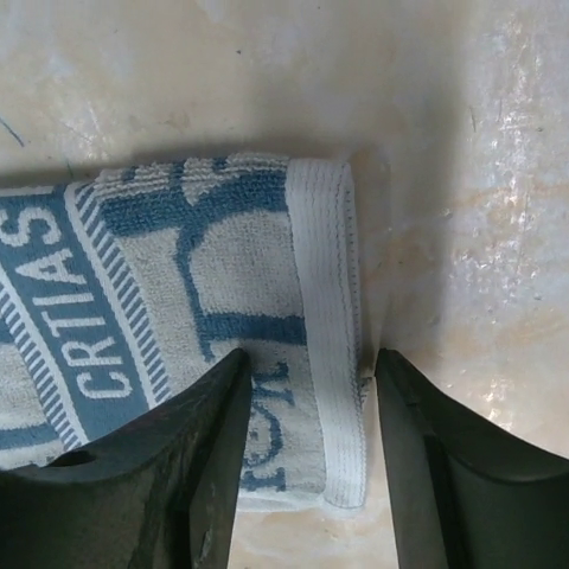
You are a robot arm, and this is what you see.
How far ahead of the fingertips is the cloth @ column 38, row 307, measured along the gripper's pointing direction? 0.6 centimetres.
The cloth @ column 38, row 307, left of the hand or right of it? Left.
